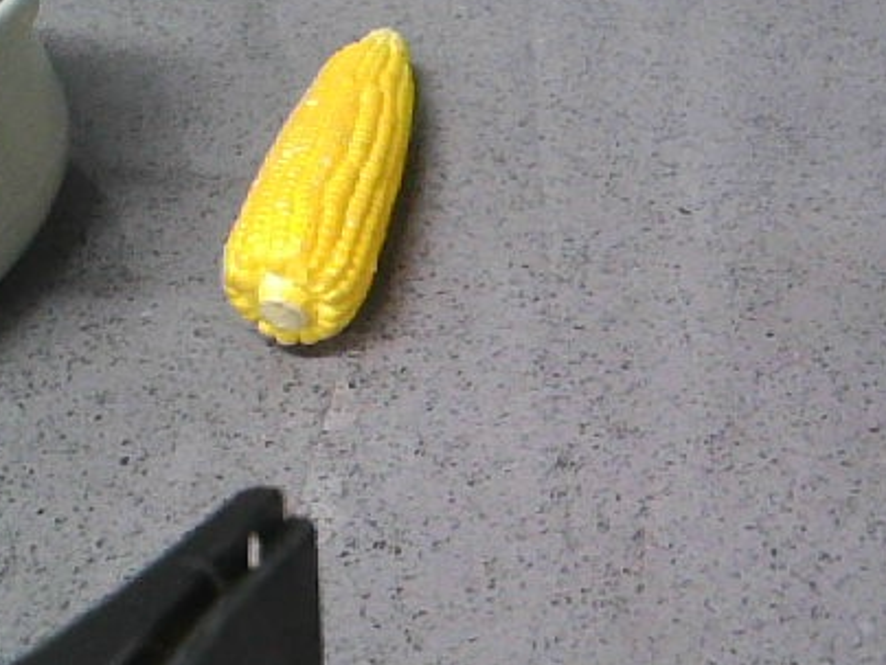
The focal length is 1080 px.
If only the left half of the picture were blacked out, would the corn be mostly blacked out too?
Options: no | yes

yes

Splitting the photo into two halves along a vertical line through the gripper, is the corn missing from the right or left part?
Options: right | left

right

